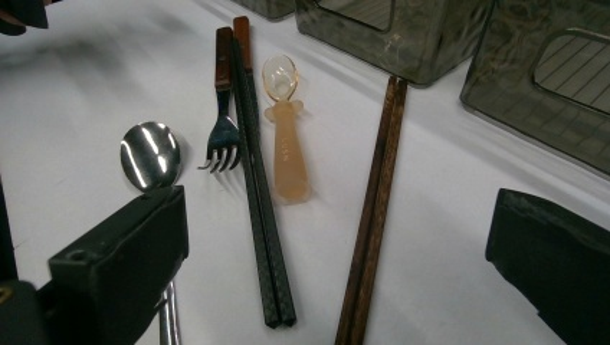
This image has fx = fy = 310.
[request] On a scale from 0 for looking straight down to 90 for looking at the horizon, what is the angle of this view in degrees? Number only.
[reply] 41
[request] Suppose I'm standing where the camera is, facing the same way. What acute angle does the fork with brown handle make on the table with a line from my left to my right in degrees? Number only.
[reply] 84
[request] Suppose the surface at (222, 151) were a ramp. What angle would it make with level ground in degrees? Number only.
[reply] 7
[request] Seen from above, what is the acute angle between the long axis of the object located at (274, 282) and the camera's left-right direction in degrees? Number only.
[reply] 79
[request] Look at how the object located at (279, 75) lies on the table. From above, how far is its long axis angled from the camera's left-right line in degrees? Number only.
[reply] 82
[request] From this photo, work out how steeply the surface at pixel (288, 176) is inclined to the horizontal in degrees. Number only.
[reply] 22
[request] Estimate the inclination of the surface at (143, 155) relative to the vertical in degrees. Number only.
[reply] 65
